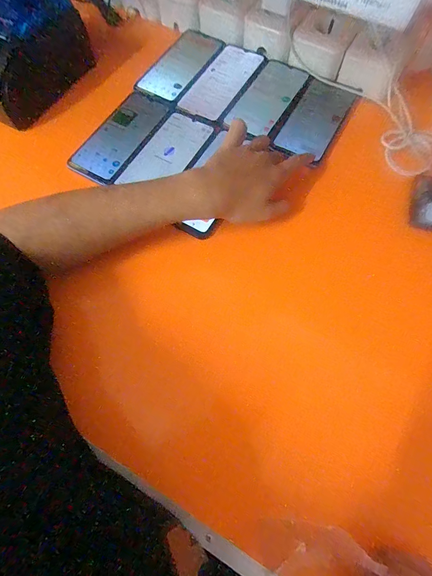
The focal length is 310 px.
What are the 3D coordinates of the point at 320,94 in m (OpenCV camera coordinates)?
(0.153, -0.285, 0.456)

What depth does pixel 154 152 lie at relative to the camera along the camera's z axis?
1.418 ft

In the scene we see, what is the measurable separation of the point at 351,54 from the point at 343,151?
14.7 centimetres

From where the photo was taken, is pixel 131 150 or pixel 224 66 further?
pixel 224 66

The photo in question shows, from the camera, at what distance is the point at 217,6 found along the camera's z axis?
1.591 ft

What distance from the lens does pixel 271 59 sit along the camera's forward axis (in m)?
0.48

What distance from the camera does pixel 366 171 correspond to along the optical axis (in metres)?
0.41

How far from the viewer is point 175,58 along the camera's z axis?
49.8 cm

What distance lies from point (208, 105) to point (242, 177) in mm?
194

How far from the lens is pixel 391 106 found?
0.43 metres

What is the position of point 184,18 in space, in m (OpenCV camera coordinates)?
(-0.052, -0.447, 0.513)

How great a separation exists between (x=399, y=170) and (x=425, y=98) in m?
0.15

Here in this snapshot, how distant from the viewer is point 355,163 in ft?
1.38

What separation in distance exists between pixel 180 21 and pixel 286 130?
28.6 centimetres

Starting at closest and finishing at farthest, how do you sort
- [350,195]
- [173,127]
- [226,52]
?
1. [350,195]
2. [173,127]
3. [226,52]

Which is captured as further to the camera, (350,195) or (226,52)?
(226,52)

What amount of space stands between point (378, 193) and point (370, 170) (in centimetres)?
3.7

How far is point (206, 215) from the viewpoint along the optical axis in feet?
1.15

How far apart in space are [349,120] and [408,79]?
0.13 meters

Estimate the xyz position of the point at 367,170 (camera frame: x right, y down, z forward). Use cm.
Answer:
(20.3, -15.8, 41.5)

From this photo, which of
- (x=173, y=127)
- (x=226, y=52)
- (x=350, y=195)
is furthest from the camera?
(x=226, y=52)

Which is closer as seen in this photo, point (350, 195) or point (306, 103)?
point (350, 195)

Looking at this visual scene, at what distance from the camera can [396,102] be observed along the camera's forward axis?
436 mm
